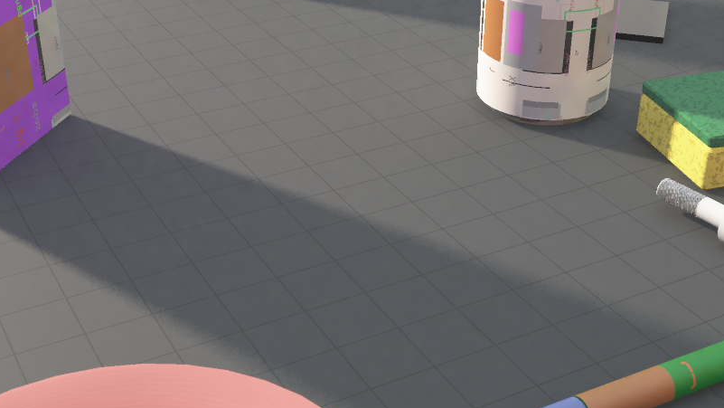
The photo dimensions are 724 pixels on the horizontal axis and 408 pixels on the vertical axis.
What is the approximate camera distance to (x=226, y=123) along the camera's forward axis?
0.571 metres

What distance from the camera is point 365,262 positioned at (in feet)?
1.507

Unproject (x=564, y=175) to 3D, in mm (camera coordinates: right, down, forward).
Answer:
(96, -14, 524)

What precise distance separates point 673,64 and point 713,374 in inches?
11.61

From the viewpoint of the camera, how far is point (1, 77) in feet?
1.692

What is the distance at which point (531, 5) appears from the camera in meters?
0.533

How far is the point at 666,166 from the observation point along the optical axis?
1.745 ft

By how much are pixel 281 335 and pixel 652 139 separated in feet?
0.756

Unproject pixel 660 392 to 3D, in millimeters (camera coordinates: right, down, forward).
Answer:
(101, 63, 374)

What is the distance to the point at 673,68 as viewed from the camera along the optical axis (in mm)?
633

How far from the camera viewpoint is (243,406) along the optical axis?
361 mm

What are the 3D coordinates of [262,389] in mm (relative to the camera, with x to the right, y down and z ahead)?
(-33, 61, 365)

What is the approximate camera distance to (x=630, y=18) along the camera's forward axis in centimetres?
68.9

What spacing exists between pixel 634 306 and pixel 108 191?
240 mm

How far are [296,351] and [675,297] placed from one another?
15.2cm

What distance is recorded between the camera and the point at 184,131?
563 mm

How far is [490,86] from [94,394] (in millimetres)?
284
